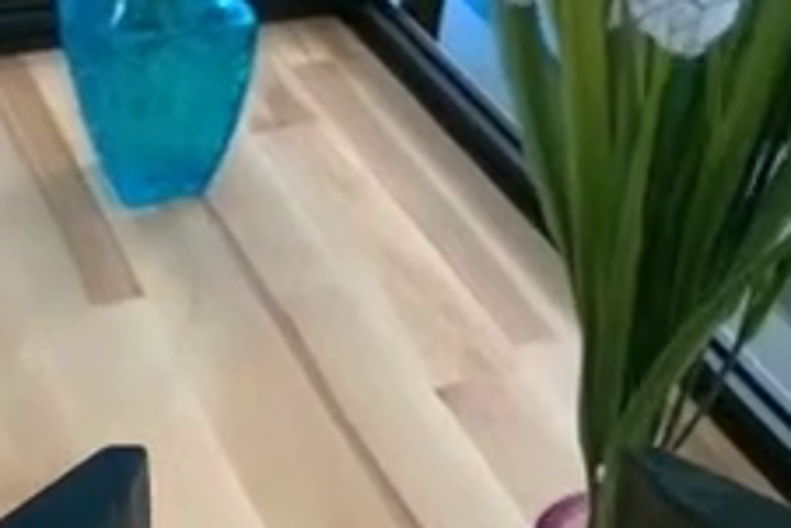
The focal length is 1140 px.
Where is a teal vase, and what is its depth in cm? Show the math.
Position in the image: (155, 22)
Endpoints: (67, 67), (253, 16)
Size in pixels = √((253 − 67)² + (67 − 16)²) = 193 px
Physical size ≈ 8.2 cm
Distance = focal length × physical size ÷ size in pixels = 1140 × 8.2 ÷ 193 = 48.4 cm
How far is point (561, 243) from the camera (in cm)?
20.4
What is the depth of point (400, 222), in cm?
51.9
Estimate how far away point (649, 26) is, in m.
0.12
